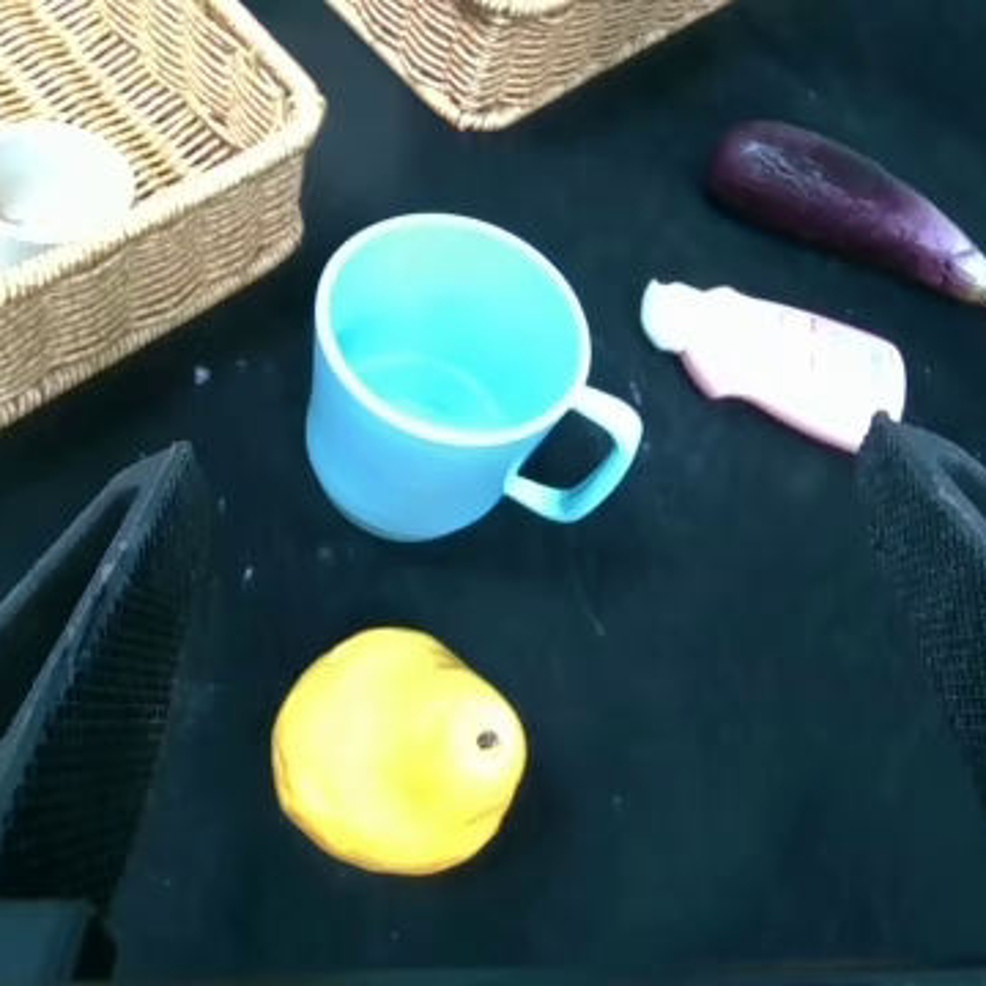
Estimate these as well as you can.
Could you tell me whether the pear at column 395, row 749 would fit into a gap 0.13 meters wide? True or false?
True.

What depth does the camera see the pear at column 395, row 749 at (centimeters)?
Somewhere near 22.9 centimeters.

